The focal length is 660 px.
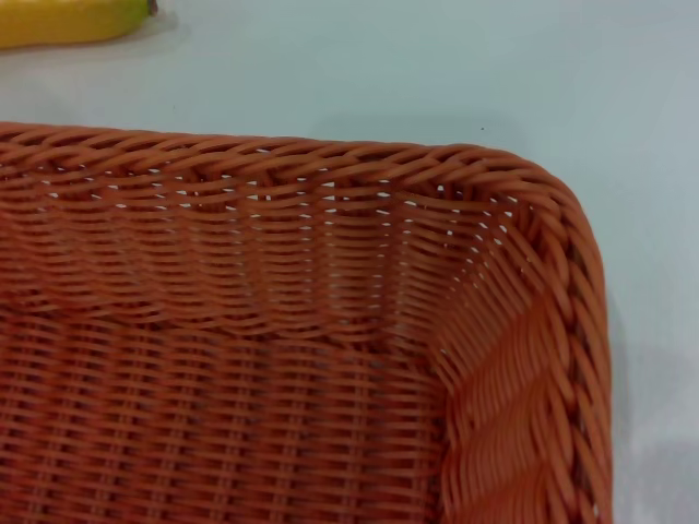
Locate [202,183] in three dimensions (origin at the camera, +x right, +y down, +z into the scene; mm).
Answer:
(-51, -26, 217)

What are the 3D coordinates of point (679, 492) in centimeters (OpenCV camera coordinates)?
(12.4, 8.8, 25.7)

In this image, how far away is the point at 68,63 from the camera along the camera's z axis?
1.173ft

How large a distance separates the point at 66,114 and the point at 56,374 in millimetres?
147

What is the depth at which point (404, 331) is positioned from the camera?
0.259 meters

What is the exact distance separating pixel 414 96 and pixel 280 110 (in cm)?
7.0

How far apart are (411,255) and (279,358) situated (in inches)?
2.93

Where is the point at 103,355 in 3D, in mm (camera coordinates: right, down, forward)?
(-104, 38, 273)

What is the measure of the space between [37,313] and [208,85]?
0.146 m

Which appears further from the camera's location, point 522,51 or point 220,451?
point 522,51

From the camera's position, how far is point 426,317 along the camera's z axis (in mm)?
251

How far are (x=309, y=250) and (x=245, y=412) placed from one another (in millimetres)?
71

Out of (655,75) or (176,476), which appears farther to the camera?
(655,75)

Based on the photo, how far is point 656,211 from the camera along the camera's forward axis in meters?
0.312

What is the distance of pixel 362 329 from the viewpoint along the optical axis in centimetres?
26.2

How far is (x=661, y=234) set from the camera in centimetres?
30.7

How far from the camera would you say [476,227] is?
8.50 inches

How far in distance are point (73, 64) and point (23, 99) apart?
0.032 m

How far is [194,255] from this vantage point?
0.798 feet

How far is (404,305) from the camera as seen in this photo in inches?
9.86
